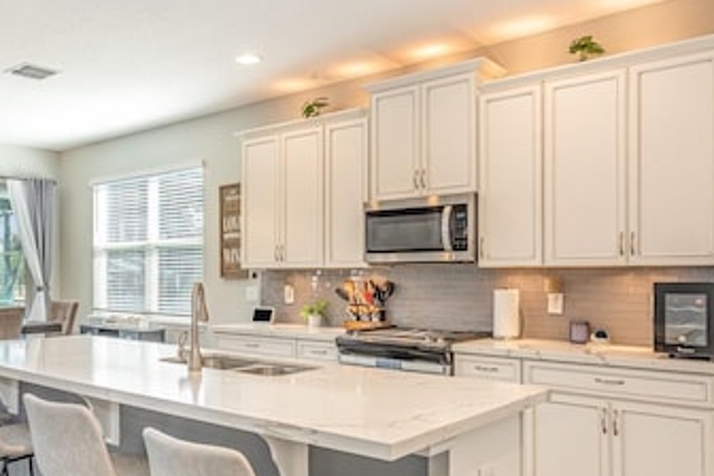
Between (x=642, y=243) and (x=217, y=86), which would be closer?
(x=642, y=243)

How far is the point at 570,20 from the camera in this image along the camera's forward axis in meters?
4.21

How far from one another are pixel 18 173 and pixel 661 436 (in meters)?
6.38

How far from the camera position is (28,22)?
3640 mm

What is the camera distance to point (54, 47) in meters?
4.06

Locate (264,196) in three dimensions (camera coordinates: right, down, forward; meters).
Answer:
(-0.73, -0.32, 5.22)

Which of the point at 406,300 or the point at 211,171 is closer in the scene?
the point at 406,300

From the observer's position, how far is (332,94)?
5.26 m

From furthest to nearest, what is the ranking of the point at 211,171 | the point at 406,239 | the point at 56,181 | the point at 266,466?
1. the point at 56,181
2. the point at 211,171
3. the point at 406,239
4. the point at 266,466

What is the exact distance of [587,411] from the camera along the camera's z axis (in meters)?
3.55

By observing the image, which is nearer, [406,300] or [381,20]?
[381,20]

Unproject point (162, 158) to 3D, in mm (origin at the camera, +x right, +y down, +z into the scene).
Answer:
(-1869, -764, 6336)

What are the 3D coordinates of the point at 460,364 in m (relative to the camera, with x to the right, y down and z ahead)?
(0.55, 0.71, 3.93)

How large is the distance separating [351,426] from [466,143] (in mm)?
2776

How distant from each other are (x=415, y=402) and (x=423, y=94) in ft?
8.89

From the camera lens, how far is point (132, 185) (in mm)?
6627

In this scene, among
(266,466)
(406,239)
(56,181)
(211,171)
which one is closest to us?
(266,466)

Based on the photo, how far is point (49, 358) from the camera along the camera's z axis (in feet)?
9.24

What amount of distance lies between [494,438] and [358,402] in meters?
0.44

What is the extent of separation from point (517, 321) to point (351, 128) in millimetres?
1679

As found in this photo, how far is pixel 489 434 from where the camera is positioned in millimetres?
2103

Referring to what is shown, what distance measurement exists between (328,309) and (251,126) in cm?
170

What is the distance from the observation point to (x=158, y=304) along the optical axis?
633cm
